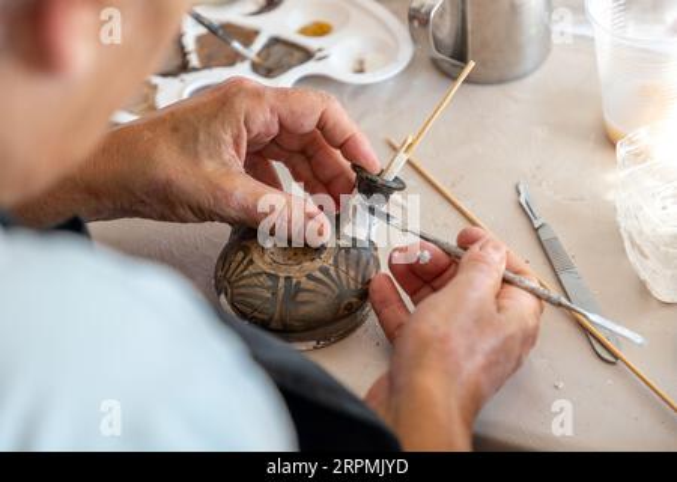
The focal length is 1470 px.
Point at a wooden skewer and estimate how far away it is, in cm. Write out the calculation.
Position in the image: (426, 127)
Opposite edges: (385, 178), (474, 62)
Span in the image = √((474 − 385)² + (178 − 62)²) = 146 px
Physical span ≈ 8.5 cm
Depth = focal length × physical span ÷ span in the image = 1470 × 8.5 ÷ 146 = 85.6 cm
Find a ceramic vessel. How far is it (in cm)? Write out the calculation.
Position in the image: (297, 288)
Opposite edges: (215, 274), (366, 298)
Span in the image = √((366 − 215)² + (298 − 274)²) = 153 px
Physical span ≈ 8.5 cm
Depth = focal length × physical span ÷ span in the image = 1470 × 8.5 ÷ 153 = 81.7 cm
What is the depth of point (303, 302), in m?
0.809
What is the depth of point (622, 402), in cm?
78.3
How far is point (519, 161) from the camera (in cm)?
93.5
